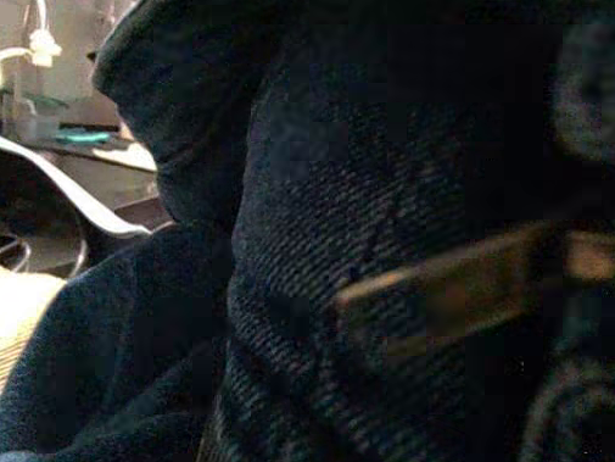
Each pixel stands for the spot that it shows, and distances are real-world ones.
- est. distance pixel (x=591, y=5) to pixel (x=91, y=457): 79mm
- pixel (x=91, y=457) distance from lens: 61mm
- viewer distance to pixel (x=365, y=327): 60mm
- farther from lens, pixel (x=328, y=201) or pixel (x=61, y=361): Pixel (x=61, y=361)
- sensor-to-pixel (x=467, y=296) distance: 59mm
- pixel (x=429, y=317) depth value: 59mm
- Euclidean pixel (x=61, y=361)–pixel (x=365, y=327): 57mm
